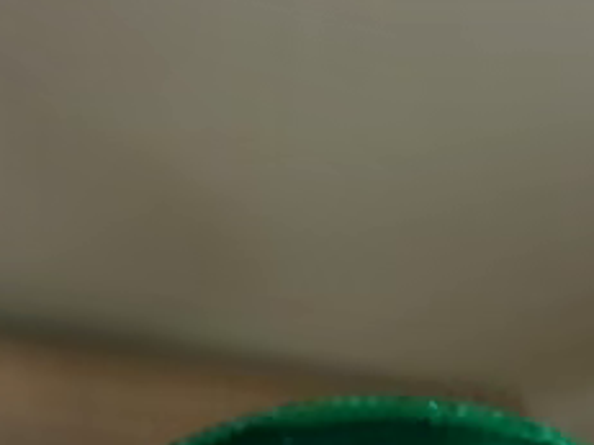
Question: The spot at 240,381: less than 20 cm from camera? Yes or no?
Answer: no

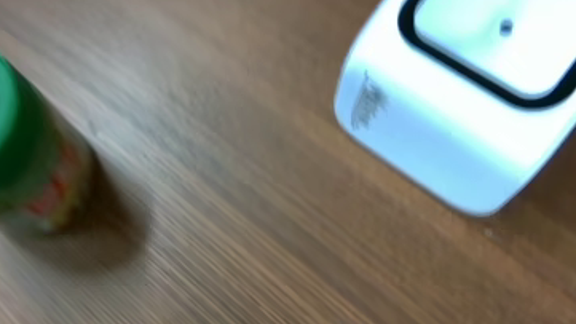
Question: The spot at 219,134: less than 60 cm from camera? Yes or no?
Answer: yes

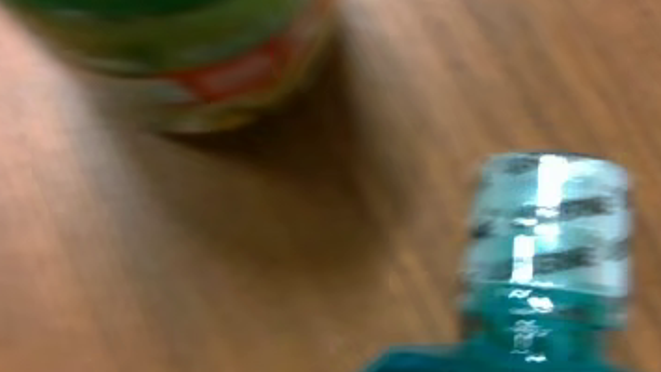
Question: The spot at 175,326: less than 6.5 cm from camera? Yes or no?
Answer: no

